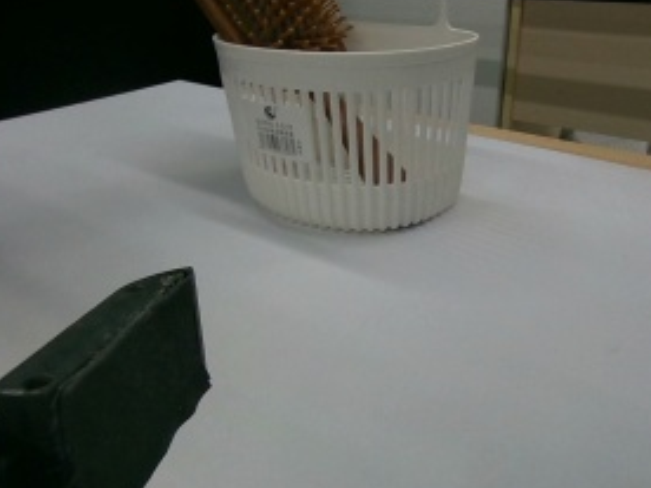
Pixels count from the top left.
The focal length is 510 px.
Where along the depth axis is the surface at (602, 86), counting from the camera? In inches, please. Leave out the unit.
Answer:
49.7
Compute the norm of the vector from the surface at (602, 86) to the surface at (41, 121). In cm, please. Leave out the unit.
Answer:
126.3
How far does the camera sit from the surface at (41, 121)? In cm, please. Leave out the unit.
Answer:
55.2
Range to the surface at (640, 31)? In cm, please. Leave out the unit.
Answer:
115.0
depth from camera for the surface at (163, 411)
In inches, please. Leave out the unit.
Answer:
3.3
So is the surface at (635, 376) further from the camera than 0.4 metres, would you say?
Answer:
No
